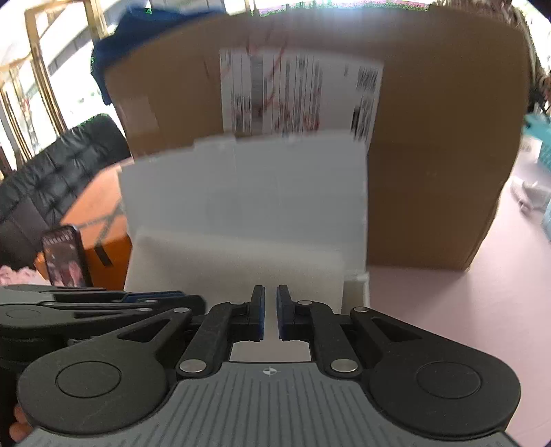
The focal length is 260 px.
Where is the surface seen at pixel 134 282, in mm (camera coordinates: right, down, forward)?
(-126, 48, 213)

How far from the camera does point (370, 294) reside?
0.272 m

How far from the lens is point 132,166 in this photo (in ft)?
0.647

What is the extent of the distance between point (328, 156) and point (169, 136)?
0.173 metres

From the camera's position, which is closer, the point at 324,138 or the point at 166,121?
the point at 324,138

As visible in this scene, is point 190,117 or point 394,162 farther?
point 190,117

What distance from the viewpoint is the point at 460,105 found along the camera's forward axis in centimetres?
13.9

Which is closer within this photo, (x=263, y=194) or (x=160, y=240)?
(x=263, y=194)

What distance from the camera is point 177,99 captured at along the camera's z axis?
0.690 ft

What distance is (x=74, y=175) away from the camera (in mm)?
1382

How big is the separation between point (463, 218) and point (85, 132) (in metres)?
2.112

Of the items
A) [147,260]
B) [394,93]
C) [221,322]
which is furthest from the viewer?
[147,260]

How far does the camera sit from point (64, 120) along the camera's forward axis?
1601 mm

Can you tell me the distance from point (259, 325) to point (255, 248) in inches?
4.04

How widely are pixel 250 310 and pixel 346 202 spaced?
10.3 centimetres

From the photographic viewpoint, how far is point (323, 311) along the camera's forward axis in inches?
3.54

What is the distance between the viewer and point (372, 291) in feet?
0.898

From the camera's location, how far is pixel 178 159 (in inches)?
7.30

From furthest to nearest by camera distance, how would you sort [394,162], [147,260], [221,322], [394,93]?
1. [147,260]
2. [394,162]
3. [394,93]
4. [221,322]

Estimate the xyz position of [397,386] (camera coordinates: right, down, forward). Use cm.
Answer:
(2.9, 3.5, 4.5)

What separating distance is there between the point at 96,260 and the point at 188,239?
166 millimetres

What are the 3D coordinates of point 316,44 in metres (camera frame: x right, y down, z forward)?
(0.034, -0.136, 0.150)

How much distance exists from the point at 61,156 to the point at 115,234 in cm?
168.5
